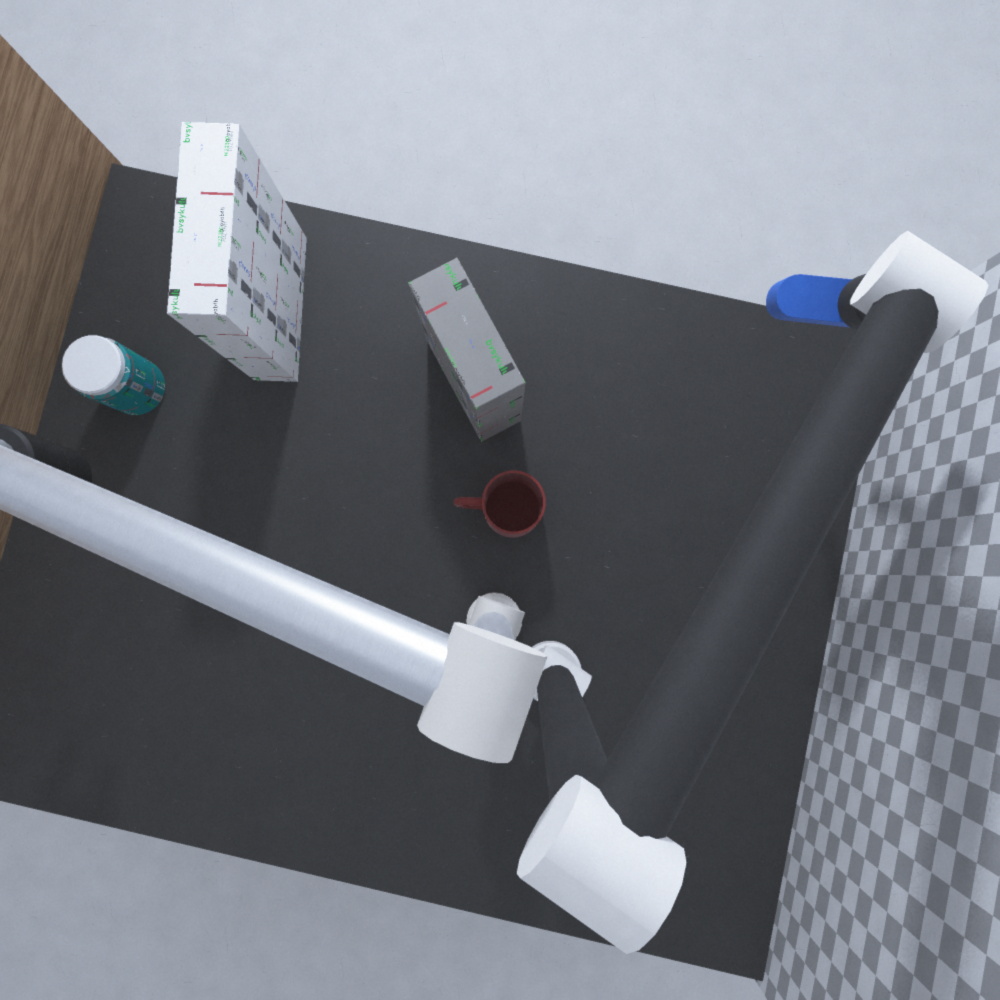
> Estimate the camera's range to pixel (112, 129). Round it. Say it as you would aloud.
one hundred seventy-four centimetres
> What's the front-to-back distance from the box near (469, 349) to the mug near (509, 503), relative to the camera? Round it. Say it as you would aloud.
twenty centimetres
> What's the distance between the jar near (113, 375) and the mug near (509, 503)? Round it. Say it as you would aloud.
fifty-one centimetres
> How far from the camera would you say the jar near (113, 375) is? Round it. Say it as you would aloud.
ninety-five centimetres
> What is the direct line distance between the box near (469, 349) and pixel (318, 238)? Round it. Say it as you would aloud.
thirty-eight centimetres
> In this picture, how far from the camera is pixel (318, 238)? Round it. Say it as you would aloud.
one hundred nine centimetres
